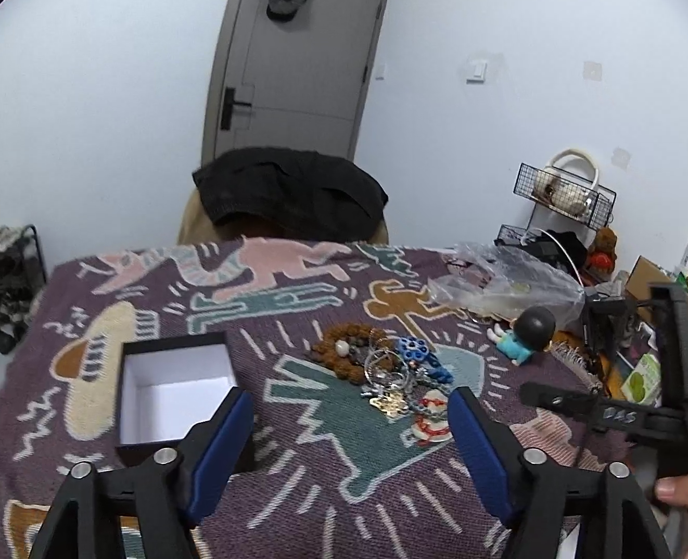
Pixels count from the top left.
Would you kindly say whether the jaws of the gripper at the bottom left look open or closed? Only part of that gripper seems to be in view, but its two visible arms are spread apart, so it looks open.
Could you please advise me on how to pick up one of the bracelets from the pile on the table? Please grasp a single bracelet gently by its edge and lift it slowly, so that it doesn't snag on the others.
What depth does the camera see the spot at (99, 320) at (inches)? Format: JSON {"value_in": 12.8}
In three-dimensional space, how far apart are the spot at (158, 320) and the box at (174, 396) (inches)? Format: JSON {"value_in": 5.3}
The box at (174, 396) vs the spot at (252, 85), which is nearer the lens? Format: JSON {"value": "box at (174, 396)"}
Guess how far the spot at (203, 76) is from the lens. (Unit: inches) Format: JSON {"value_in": 49.4}
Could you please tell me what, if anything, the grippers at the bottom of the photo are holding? Nothing at all.
